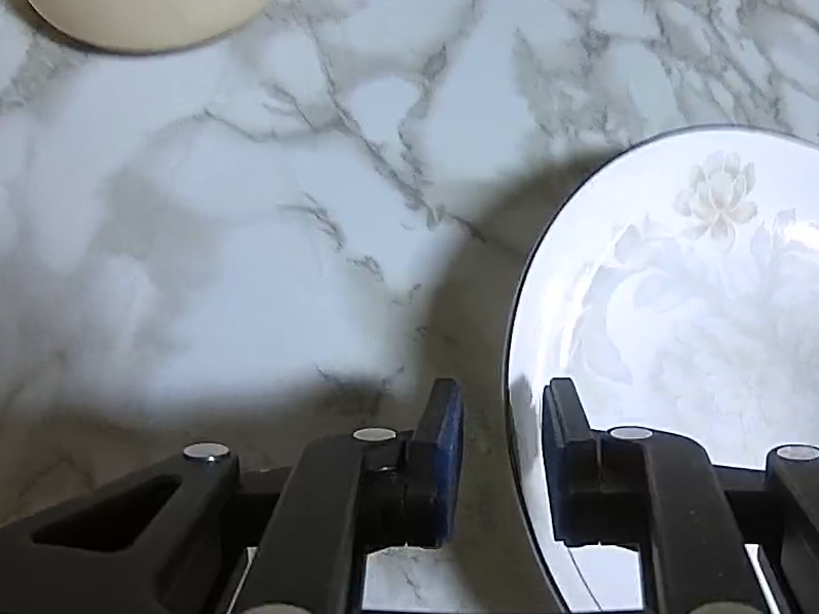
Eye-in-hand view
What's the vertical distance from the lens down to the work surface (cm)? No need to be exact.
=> 18
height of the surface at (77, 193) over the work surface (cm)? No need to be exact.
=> 0
